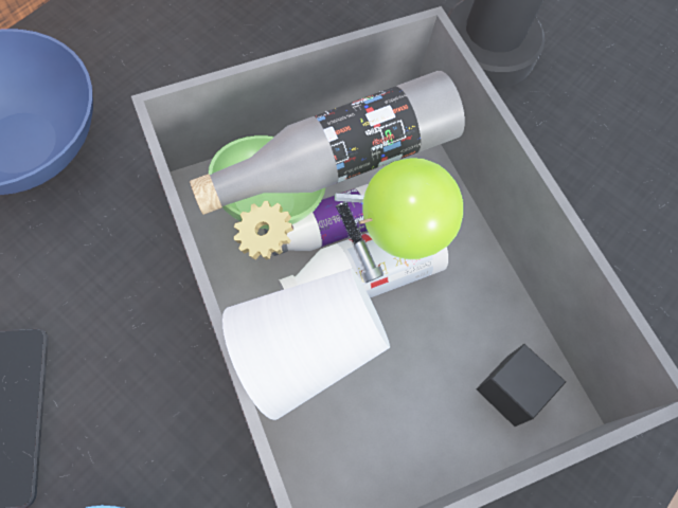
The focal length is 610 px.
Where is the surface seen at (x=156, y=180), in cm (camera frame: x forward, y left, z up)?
(61.8, 18.8, 7.6)

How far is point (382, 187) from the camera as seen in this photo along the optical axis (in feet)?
1.522

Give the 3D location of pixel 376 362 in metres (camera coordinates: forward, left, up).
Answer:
(0.558, -0.034, -0.099)

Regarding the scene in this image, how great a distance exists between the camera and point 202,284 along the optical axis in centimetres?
45.0

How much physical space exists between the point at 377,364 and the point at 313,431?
0.084 meters

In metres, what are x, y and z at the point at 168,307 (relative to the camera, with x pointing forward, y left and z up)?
(0.564, 0.160, -0.050)

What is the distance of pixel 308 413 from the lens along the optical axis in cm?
53.4

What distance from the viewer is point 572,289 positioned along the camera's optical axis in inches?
20.81

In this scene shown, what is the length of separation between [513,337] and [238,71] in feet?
1.143

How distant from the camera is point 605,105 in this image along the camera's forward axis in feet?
2.317

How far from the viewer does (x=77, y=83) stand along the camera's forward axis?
2.004 ft

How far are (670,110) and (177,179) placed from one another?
55.0 centimetres

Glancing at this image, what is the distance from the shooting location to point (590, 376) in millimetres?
548

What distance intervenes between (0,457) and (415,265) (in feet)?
1.274

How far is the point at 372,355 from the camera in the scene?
0.436 m

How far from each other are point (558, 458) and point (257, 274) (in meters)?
0.301

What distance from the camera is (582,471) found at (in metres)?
0.539

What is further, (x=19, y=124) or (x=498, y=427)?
(x=19, y=124)

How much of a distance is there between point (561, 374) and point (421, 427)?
141 millimetres
